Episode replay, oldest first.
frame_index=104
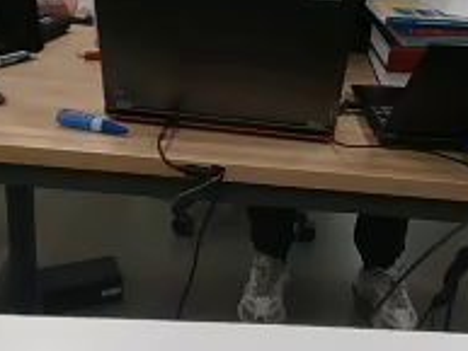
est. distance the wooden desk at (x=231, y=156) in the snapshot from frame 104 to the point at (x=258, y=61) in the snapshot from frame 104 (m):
0.144
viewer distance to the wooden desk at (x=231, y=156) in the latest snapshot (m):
1.079
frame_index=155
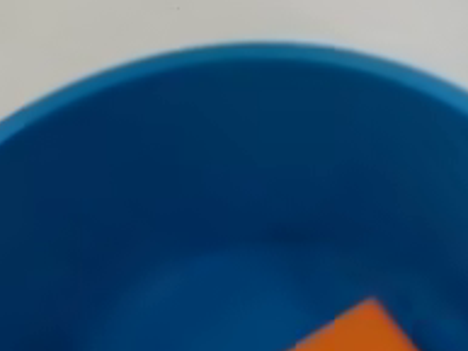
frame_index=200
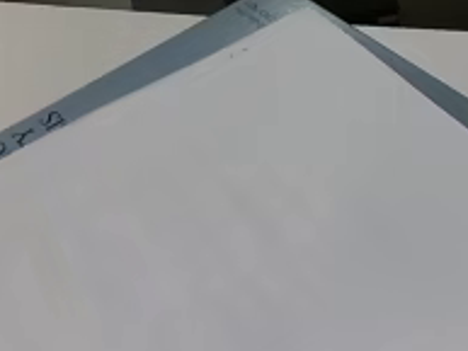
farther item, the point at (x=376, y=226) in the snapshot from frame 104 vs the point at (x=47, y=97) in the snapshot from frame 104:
point at (x=376, y=226) in the snapshot from frame 104
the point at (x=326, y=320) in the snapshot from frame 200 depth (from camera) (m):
0.254
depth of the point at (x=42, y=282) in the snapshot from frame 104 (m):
1.947
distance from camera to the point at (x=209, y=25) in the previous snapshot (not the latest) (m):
0.354
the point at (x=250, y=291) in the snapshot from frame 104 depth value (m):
1.973
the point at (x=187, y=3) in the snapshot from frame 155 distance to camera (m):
0.366
